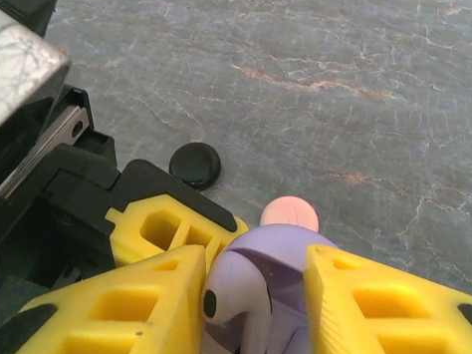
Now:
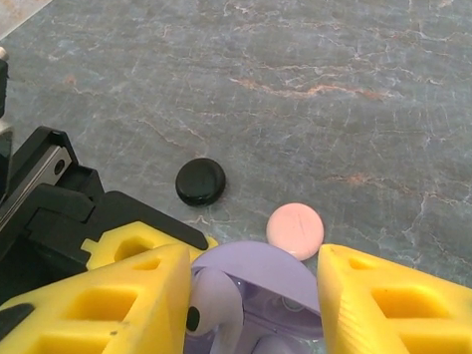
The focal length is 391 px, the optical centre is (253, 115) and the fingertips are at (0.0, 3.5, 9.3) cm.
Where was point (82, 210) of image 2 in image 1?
[106, 177]
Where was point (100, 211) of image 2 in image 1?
[125, 180]
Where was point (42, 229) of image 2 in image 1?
[63, 193]
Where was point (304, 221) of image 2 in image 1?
[299, 215]
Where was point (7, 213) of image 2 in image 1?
[20, 173]
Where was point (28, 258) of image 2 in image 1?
[42, 225]
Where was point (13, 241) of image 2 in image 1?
[30, 204]
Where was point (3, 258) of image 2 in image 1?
[18, 222]
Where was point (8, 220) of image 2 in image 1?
[22, 181]
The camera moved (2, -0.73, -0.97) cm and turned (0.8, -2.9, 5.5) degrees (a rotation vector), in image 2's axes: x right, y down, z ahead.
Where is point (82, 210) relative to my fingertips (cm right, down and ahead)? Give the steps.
In image 1: (106, 177)
Lens distortion: small
With the camera's turn undone = (106, 177) rotated by (-0.8, 2.9, -5.5) degrees = (135, 194)
Parallax in x = 135 - 82 = 53 px
Pixels from centre = 135 - 253 = -118 px
Depth = (focal length * move right - pixels from centre * move ahead) / parallax = (391 * 2 - (-118) * (-0.97)) / 53 = (782 - 114.46) / 53 = 667.54 / 53 = 12.6 cm
Right of the camera = (x - centre x) * depth / focal length = (82 - 253) * 12.6 / 391 = -5.5 cm
Down from the camera = (y - centre y) * depth / focal length = (210 - 115) * 12.6 / 391 = 3.1 cm
Offset = (right, down, depth) - fingertips = (-5.5, 3.1, 12.6) - (0.0, 3.5, 9.3) = (-5.5, -0.4, 3.3) cm
If I closed now, would that point be between the fingertips? no
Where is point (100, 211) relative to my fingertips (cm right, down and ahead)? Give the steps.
In image 1: (125, 180)
Lens distortion: small
With the camera's turn undone = (125, 180) rotated by (-0.8, 2.9, -5.5) degrees = (153, 196)
Parallax in x = 153 - 100 = 53 px
Pixels from centre = 153 - 253 = -100 px
Depth = (focal length * move right - pixels from centre * move ahead) / parallax = (391 * 2 - (-100) * (-0.97)) / 53 = (782 - 97) / 53 = 685 / 53 = 12.9 cm
Right of the camera = (x - centre x) * depth / focal length = (100 - 253) * 12.9 / 391 = -5.0 cm
Down from the camera = (y - centre y) * depth / focal length = (211 - 115) * 12.9 / 391 = 3.2 cm
Offset = (right, down, depth) - fingertips = (-5.0, 3.2, 12.9) - (0.0, 3.5, 9.3) = (-5.0, -0.3, 3.6) cm
If I closed now, would that point be between the fingertips? no
